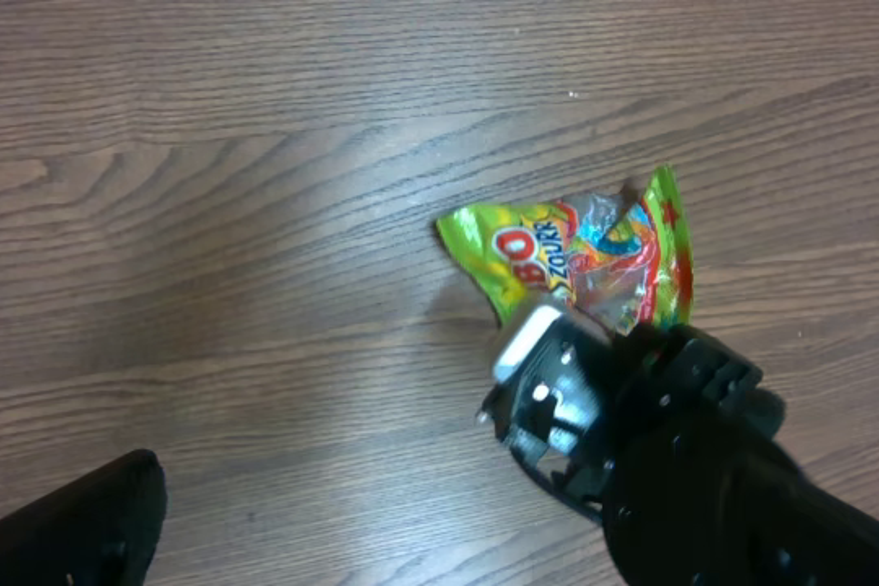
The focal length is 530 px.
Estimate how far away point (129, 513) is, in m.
0.09
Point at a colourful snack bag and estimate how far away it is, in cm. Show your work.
Pixel: (557, 246)
Endpoints: (478, 283), (687, 241)
Size in pixels = √((687 − 478)² + (283 − 241)²) = 213 px
Actual size ≈ 14.4 cm
Depth = focal length × actual size ÷ size in pixels = 530 × 14.4 ÷ 213 = 35.8 cm
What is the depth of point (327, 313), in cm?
32.6
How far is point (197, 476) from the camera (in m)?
0.32
